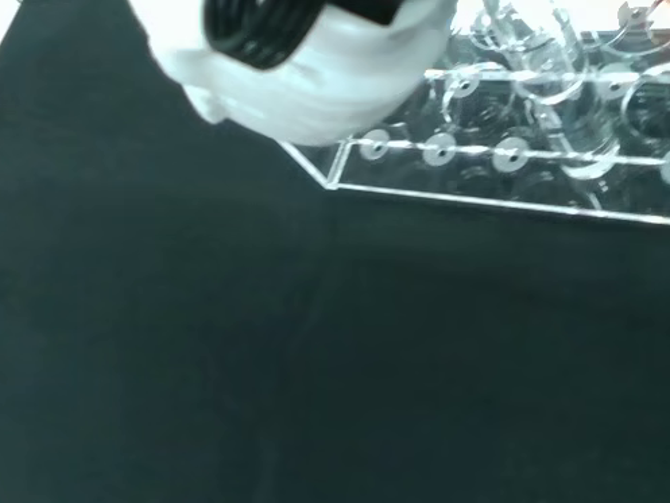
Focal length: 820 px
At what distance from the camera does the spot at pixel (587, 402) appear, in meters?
The camera is 0.21m from the spot at pixel (587, 402).

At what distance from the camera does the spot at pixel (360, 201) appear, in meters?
The camera is 0.27m from the spot at pixel (360, 201).

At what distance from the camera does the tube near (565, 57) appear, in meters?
The camera is 0.25m from the tube near (565, 57).

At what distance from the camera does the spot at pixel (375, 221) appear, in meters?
The camera is 0.26m from the spot at pixel (375, 221).

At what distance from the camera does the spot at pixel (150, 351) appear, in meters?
The camera is 0.28m from the spot at pixel (150, 351).

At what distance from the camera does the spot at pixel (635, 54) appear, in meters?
The camera is 0.24m from the spot at pixel (635, 54).

